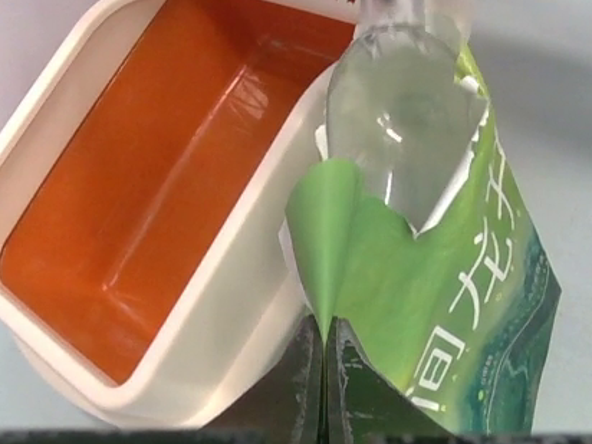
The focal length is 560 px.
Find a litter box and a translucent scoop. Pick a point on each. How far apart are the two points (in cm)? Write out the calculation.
Litter box: at (112, 229), depth ≈ 53.6 cm
Translucent scoop: at (403, 121), depth ≈ 20.4 cm
Gap across the image ≈ 23.8 cm
Depth gap = 53.6 - 20.4 = 33.2 cm
Distance = sqrt(gap across the image^2 + depth gap^2) = sqrt(23.8^2 + 33.2^2) = 40.8 cm
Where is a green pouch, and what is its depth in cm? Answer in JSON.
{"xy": [450, 308], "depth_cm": 20.4}
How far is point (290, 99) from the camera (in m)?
0.54
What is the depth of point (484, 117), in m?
0.20
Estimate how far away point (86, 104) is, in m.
0.47
